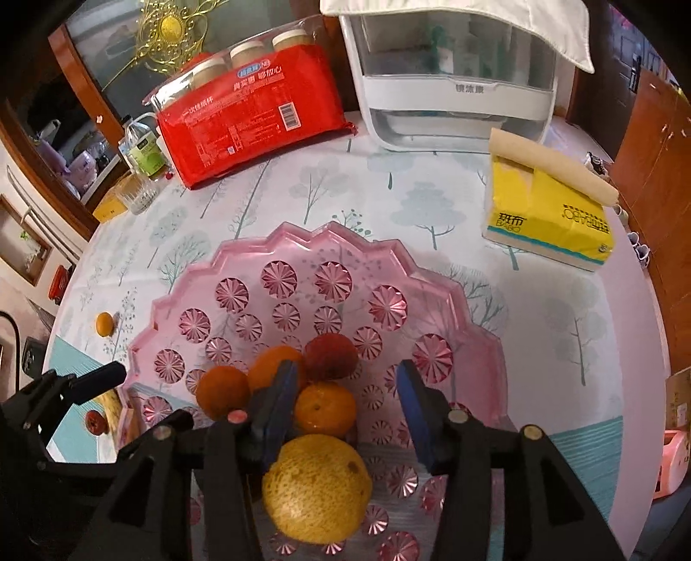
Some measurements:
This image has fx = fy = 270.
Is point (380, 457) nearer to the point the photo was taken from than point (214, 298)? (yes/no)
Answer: yes
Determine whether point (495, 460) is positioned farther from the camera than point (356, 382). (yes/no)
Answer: no
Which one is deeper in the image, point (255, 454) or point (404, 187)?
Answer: Point (404, 187) lies farther out.
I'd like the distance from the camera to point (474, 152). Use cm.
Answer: I'd estimate 28.6 cm.
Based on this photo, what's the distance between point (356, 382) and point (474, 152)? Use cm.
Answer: About 32.1 cm.
